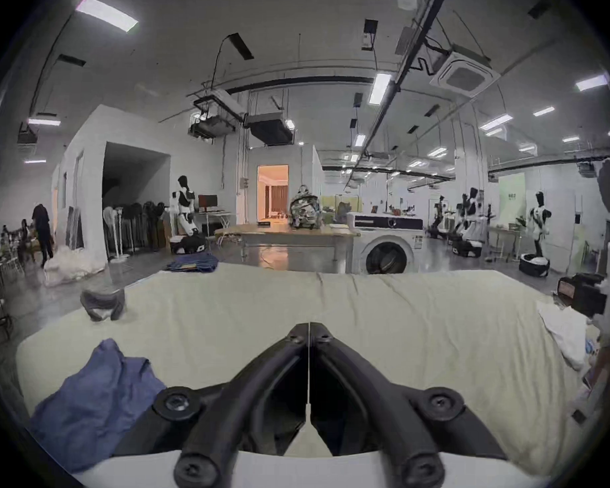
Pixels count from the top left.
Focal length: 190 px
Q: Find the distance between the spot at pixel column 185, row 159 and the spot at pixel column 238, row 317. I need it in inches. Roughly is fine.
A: Approx. 218 inches
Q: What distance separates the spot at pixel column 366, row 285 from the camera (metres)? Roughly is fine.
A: Approx. 0.78 metres
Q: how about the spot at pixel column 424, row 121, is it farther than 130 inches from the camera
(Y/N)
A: Y
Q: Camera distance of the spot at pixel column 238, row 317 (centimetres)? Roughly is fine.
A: Approx. 52 centimetres
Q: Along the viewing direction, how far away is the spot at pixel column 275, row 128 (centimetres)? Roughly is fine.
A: Approx. 483 centimetres
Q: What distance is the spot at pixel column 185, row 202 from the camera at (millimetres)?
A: Approx. 3130 millimetres
